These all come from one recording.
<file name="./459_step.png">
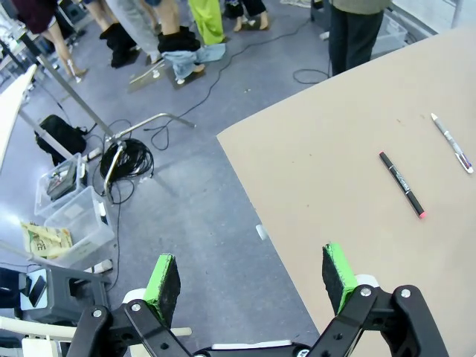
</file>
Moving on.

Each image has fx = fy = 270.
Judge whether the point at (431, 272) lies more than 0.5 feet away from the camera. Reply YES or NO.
YES
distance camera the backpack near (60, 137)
Roughly 5.9 feet.
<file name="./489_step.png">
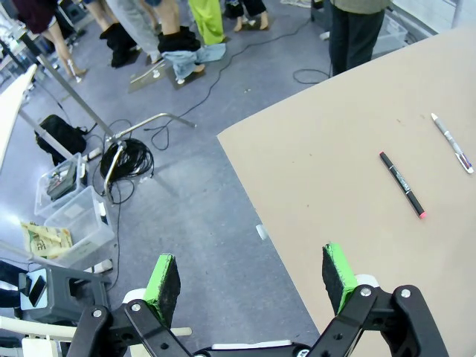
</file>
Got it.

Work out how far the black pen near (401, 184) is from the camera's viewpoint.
Roughly 1.2 feet.
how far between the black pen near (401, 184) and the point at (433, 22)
About 7.5 feet, straight-line.
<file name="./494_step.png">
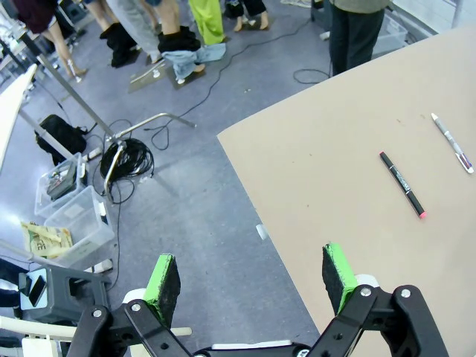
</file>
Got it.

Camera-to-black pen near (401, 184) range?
Looks like 1.2 feet.
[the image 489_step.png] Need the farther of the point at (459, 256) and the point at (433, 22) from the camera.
My answer is the point at (433, 22).
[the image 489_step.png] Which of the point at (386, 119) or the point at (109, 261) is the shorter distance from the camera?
The nearer one is the point at (386, 119).
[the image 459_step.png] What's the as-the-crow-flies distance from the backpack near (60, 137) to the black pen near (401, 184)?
I'd say 7.3 feet.
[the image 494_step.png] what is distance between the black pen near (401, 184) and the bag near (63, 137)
Close to 7.3 feet.
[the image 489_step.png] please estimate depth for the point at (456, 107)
Estimated at 1.4 feet.
